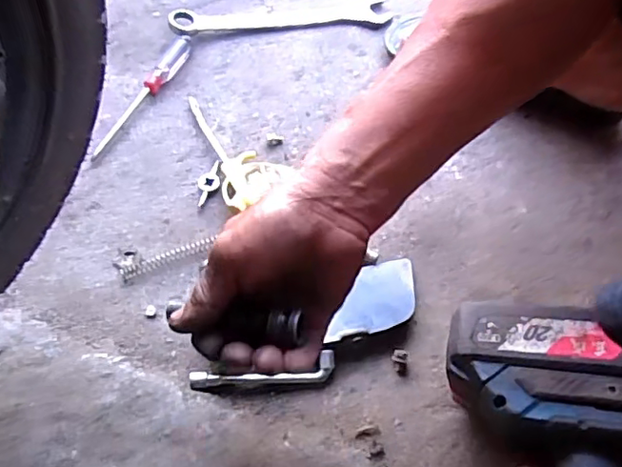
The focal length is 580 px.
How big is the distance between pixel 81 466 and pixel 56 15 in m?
0.282

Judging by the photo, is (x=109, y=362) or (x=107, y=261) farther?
(x=107, y=261)

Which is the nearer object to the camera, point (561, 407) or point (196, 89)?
point (561, 407)

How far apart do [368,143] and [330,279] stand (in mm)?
84

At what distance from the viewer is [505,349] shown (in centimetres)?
37.0

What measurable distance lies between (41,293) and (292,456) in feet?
0.807

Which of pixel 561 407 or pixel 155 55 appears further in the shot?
pixel 155 55

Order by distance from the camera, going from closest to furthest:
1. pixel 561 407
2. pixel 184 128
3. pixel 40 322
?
1. pixel 561 407
2. pixel 40 322
3. pixel 184 128

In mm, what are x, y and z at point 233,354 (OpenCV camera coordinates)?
(-44, 69, 333)

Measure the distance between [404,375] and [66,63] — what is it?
1.034ft

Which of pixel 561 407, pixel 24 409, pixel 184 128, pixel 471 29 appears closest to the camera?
pixel 471 29

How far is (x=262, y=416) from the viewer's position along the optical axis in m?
0.425

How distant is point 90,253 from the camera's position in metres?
0.493

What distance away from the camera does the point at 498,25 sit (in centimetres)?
30.2

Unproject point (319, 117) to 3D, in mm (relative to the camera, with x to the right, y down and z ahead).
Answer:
(8, -113, 571)

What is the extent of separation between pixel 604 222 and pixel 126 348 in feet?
1.348

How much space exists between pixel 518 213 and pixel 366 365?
0.642 feet

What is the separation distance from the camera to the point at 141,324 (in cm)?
46.3

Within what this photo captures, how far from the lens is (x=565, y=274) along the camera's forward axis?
1.583 feet

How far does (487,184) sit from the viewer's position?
531mm

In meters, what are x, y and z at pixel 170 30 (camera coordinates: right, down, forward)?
(-0.153, -0.220, 0.627)

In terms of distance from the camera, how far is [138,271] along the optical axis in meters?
0.482

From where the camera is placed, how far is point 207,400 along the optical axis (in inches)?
16.62
